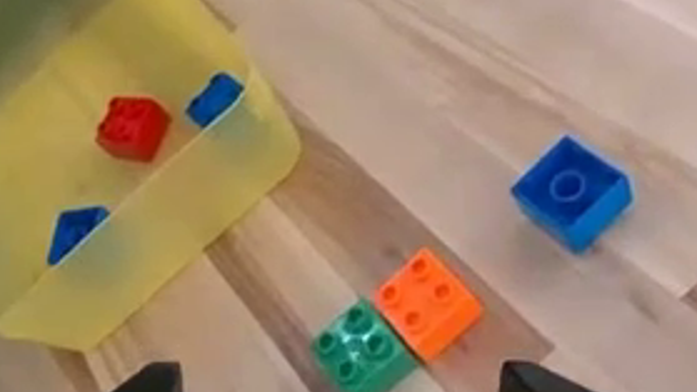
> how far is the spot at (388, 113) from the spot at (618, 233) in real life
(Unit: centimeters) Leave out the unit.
13.1
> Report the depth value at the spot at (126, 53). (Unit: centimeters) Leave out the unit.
52.7
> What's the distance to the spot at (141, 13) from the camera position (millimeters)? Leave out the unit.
538
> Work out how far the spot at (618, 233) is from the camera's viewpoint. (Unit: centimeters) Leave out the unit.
33.4
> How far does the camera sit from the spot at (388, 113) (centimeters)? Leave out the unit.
41.3
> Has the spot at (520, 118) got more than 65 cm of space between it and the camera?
no
